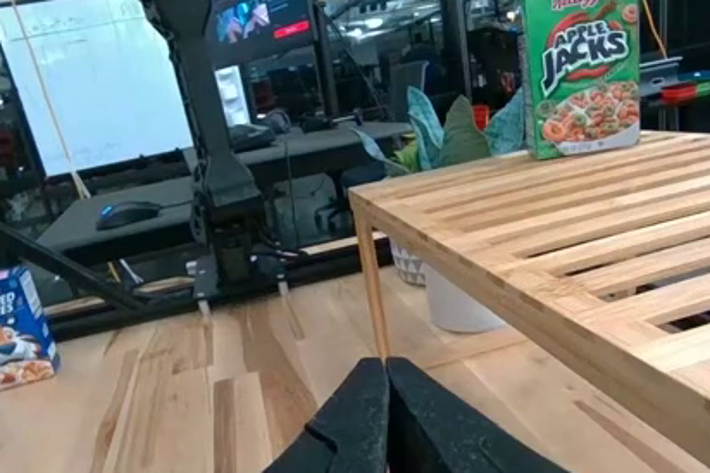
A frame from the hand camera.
- sideways offset of the green cereal box seen at (579, 40) from fingertips: 6.2 in to the right
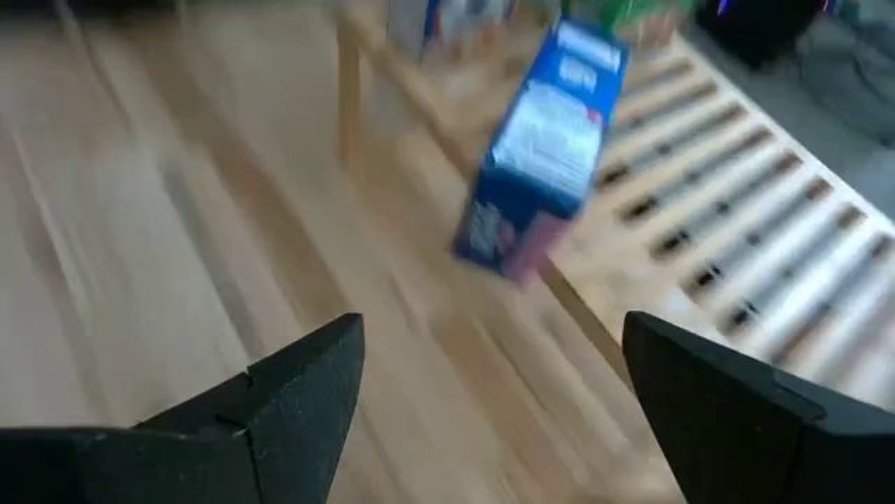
- sideways offset of the blue cereal box seen at (529, 195) from fingertips: 0.7 in to the right
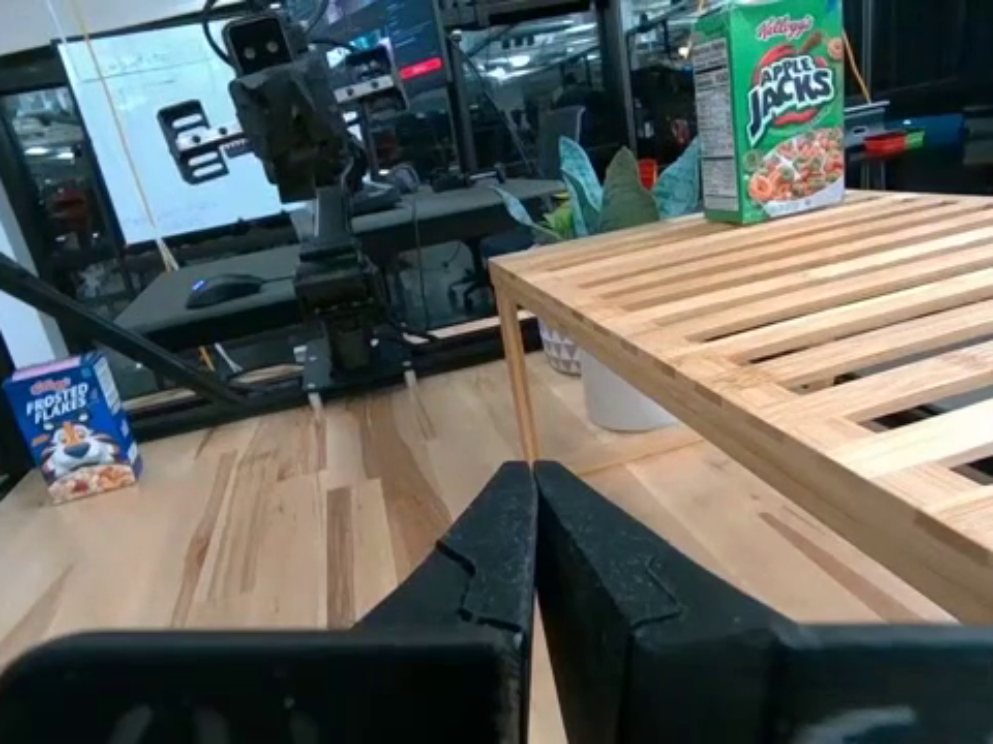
- sideways offset of the green cereal box seen at (766, 48) from fingertips: 6.1 in to the right
